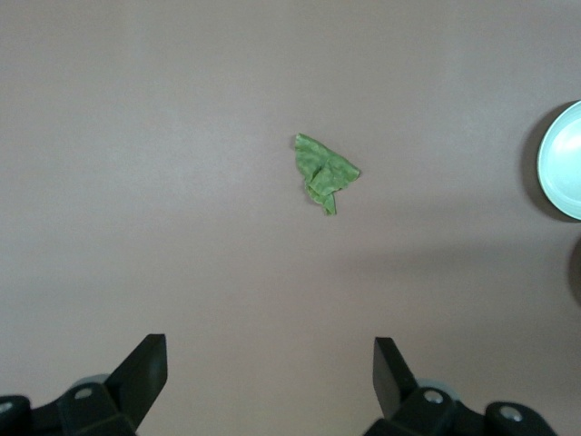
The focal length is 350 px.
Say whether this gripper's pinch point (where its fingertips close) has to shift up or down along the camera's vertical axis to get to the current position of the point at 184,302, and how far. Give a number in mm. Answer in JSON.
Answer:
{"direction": "down", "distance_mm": 83}

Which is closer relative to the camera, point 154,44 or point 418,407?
point 418,407

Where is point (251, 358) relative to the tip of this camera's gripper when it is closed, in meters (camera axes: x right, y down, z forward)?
(-0.065, 0.186, 0.474)

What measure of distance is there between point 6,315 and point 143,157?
400 mm

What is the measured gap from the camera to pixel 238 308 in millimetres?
628

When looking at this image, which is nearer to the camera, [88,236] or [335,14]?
[335,14]

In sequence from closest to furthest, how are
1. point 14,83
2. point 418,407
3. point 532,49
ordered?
point 418,407 < point 532,49 < point 14,83

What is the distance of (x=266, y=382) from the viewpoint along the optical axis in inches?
25.28

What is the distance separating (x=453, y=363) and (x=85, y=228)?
697 mm

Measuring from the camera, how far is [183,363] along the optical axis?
646 millimetres

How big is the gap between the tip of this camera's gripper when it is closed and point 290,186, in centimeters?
45.1

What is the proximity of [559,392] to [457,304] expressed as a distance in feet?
0.80

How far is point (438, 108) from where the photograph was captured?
0.57m

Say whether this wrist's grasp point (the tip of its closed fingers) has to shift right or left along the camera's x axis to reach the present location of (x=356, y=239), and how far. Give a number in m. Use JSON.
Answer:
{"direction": "right", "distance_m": 0.118}

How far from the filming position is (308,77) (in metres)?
0.57

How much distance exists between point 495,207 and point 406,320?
0.24 metres

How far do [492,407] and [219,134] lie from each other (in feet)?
1.84

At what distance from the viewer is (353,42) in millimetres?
565

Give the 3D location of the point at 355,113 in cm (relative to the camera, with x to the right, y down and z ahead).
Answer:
(10.2, -17.8, 57.9)

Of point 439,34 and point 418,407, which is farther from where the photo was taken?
point 439,34

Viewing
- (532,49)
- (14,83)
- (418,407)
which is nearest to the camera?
(418,407)

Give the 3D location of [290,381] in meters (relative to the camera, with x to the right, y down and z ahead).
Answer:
(-0.004, 0.292, 0.640)

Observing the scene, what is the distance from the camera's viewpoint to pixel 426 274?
0.60 m

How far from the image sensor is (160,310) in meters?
0.64

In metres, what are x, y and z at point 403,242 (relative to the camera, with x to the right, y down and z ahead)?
(0.188, 0.036, 0.600)

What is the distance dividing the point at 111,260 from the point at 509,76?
743mm

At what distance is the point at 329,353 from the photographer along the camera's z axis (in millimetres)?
630
